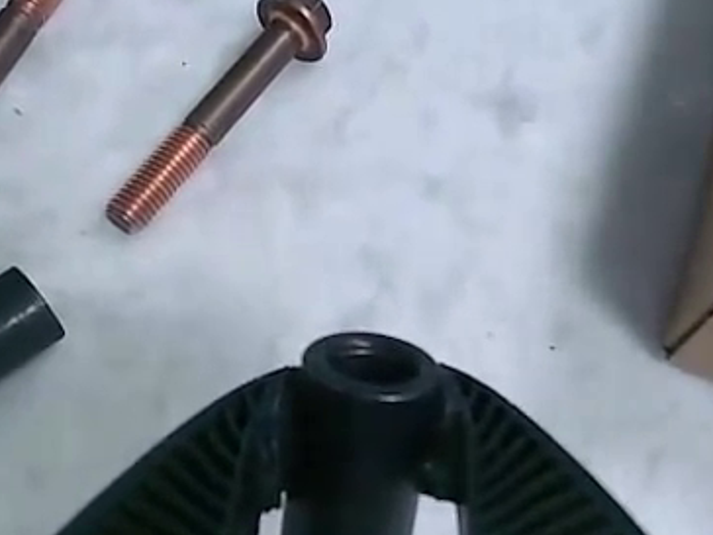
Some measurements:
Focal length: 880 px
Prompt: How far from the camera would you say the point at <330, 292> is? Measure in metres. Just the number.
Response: 0.204

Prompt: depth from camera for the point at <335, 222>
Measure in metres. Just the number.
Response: 0.213

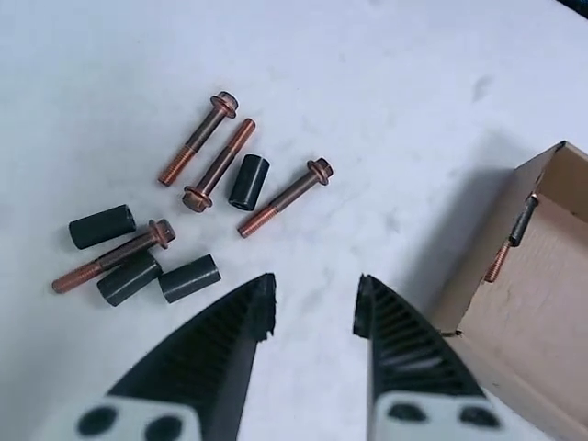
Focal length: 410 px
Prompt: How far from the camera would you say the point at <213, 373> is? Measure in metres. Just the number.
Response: 0.089

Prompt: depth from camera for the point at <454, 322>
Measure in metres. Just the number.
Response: 0.233

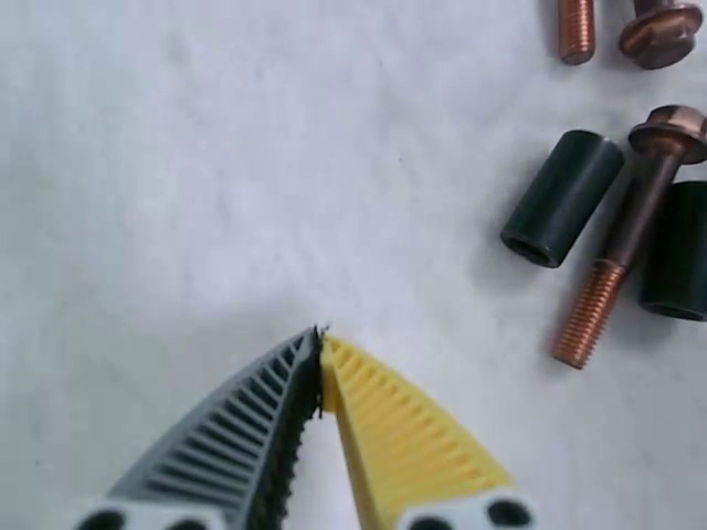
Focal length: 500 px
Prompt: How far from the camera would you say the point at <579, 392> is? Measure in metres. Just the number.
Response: 0.138

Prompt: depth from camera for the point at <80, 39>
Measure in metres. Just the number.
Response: 0.161

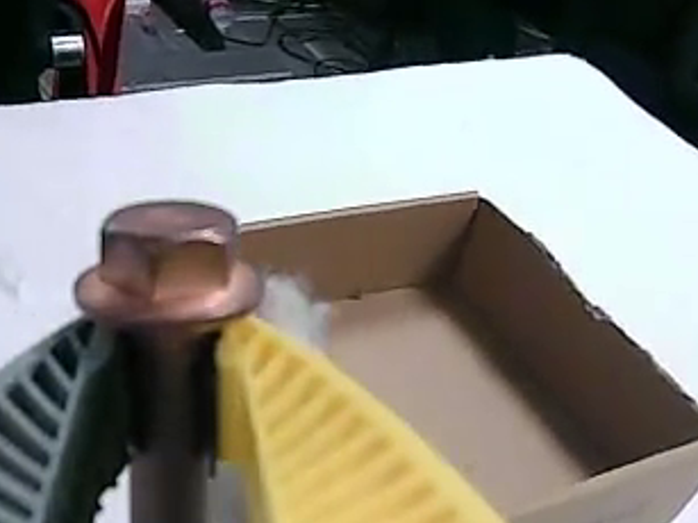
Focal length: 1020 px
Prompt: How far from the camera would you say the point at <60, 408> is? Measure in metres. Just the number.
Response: 0.108

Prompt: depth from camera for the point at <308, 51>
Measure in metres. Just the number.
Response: 2.360

